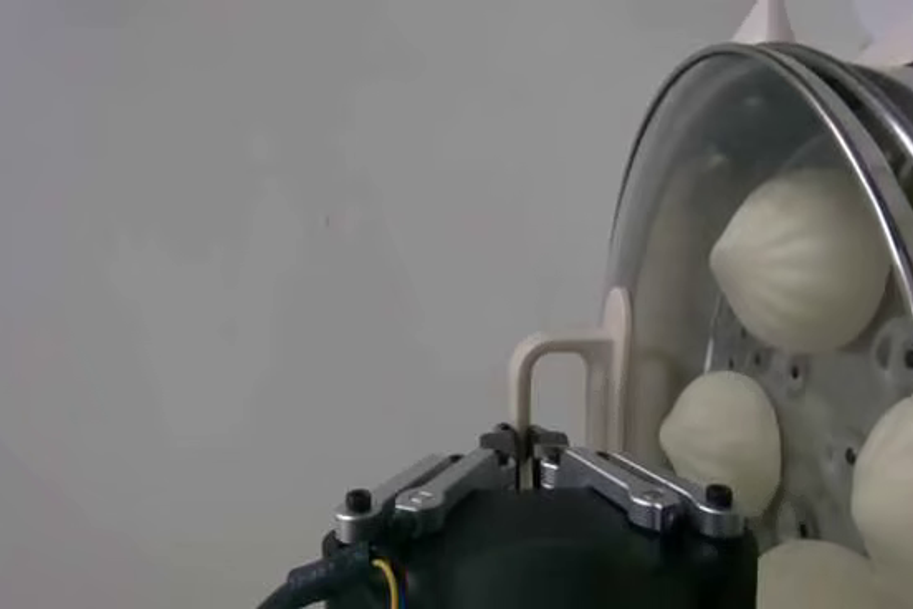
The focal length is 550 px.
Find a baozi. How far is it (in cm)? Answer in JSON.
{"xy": [798, 258], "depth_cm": 20.9}
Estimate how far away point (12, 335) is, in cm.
48.5
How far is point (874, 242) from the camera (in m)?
0.204
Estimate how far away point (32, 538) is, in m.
0.484
